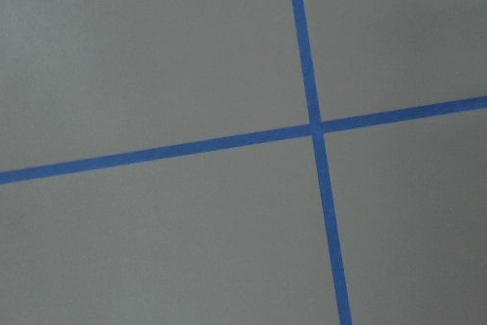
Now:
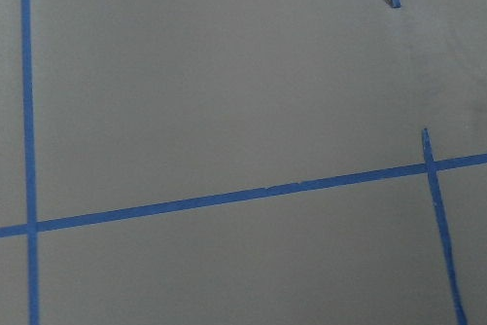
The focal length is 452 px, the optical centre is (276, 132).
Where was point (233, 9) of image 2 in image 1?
out of view
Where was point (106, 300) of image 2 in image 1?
[413, 210]
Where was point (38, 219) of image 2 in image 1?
[322, 118]
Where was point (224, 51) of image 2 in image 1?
out of view
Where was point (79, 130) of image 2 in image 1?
[361, 13]
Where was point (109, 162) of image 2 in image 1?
[402, 50]
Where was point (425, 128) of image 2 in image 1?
out of view
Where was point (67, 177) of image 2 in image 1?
[353, 69]
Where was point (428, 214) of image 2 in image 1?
out of view
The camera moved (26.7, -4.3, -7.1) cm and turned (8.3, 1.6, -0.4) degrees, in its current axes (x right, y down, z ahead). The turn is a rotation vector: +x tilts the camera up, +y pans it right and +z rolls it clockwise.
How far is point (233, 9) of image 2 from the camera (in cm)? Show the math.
Same point in image 1: out of view, so can't triangulate
Depth by eye ≈ 49.4 cm
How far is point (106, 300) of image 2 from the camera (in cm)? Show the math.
Same point in image 1: (413, 210)
Lens distortion: small
Corrected for the turn = (413, 210) rotated by (-8.3, -1.6, 0.4) degrees = (403, 280)
Shift in x = 403 - 106 = 297 px
Pixels from centre = 403 - 276 = 127 px
Depth = (focal length · move right - pixels from centre · move ahead) / shift = (452 · 26.7 - 127 · (-7.1)) / 297 = (12068.4 - (-901.7)) / 297 = 12970.1 / 297 = 43.7 cm
